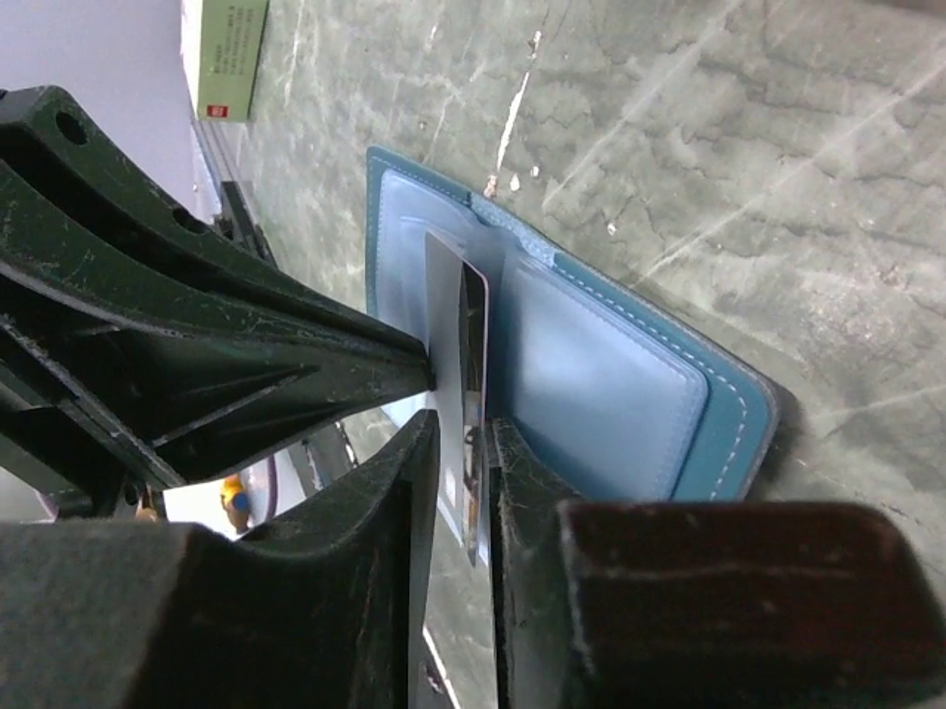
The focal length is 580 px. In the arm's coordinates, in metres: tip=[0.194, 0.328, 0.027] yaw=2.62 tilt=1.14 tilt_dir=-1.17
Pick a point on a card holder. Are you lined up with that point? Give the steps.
Card holder: pixel (636, 406)
Spot straight below the gripper: (523, 404)
Offset right in the image ≈ 0.047 m
Offset up in the image ≈ 0.018 m
Image right, in the arm's axes = (cos(yaw), sin(yaw)) = (cos(2.62), sin(2.62)) = (-0.867, 0.498)
Image up, in the arm's axes = (-sin(yaw), cos(yaw)) = (-0.498, -0.867)
Move = offset right × image right + offset up × image up = 0.047 × (-0.867, 0.498) + 0.018 × (-0.498, -0.867) = (-0.050, 0.008) m
Target = tip + move = (0.194, 0.328) + (-0.050, 0.008) = (0.144, 0.336) m
Distance to move = √((-0.050)² + 0.008²) = 0.051 m
Lined up (within 0.02 m)? 0.051 ≥ 0.02, so no
